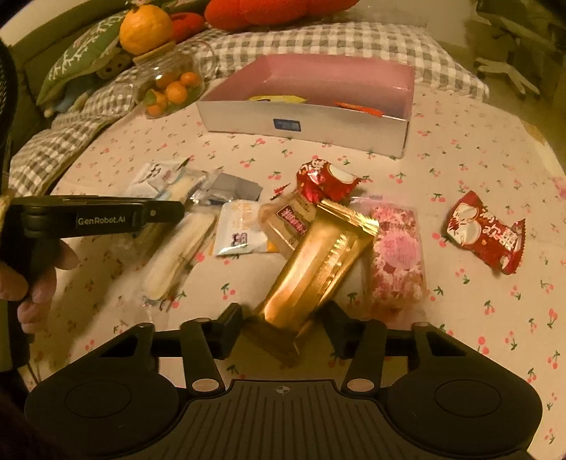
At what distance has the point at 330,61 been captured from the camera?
343mm

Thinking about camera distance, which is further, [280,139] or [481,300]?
[280,139]

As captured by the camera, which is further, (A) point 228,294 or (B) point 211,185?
(B) point 211,185

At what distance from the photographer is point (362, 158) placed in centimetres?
24.4

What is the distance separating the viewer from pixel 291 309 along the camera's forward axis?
0.14 m

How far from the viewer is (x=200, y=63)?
423 millimetres

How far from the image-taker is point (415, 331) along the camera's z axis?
80mm

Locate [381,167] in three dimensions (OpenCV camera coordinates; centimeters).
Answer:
(9.4, -7.4, 23.4)

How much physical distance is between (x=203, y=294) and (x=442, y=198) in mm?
214

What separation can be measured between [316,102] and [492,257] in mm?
289

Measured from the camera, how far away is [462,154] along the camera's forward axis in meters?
0.23

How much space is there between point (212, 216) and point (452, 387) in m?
0.20

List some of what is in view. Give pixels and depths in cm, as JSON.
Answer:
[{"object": "red candy packet", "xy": [483, 231], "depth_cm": 15.2}, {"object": "pink floral packet", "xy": [397, 254], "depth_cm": 15.2}, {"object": "gold wrapped bar", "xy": [318, 262], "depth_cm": 15.0}, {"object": "brown wafer packet", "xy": [286, 225], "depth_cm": 17.3}]

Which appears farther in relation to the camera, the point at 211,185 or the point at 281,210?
the point at 211,185

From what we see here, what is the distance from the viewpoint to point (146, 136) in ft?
1.19

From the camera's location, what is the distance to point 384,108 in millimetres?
297

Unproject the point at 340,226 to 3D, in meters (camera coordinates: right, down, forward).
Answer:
(0.033, -0.010, 0.153)

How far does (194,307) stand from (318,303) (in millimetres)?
91
